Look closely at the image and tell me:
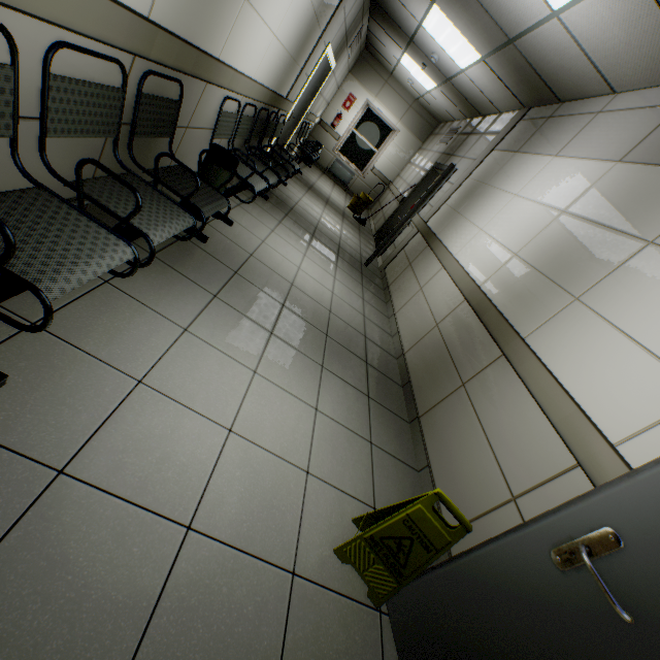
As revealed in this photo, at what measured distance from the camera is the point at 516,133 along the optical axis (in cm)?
481

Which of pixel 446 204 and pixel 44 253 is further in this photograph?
pixel 446 204

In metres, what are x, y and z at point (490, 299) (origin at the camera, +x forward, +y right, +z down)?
(3.00, 1.46, -0.28)

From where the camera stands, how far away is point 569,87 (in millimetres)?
3754

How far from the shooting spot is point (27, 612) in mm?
908

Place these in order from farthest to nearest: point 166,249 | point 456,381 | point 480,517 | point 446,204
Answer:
point 446,204, point 456,381, point 166,249, point 480,517

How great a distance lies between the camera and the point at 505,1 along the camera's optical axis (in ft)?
11.1

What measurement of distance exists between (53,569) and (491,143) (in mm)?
6681

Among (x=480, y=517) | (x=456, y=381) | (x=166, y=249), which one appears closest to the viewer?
(x=480, y=517)

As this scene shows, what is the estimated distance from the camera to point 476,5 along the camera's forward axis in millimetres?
3807

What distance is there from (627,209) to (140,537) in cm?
344

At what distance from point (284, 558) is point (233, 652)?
36 centimetres

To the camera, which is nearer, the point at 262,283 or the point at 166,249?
the point at 166,249

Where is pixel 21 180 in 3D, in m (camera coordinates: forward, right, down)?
(1.61, -1.51, -0.73)

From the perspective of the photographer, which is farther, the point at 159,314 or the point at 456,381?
the point at 456,381

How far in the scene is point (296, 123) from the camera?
7090mm

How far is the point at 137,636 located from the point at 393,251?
6272 mm

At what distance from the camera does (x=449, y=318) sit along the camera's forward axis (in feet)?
11.4

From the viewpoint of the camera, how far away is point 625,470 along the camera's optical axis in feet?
4.85

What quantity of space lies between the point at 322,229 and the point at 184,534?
17.1ft

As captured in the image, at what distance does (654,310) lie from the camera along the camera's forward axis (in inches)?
71.6

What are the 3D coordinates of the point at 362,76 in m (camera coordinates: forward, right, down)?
(9.73, 0.96, -7.46)

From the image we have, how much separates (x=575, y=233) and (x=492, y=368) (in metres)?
1.30
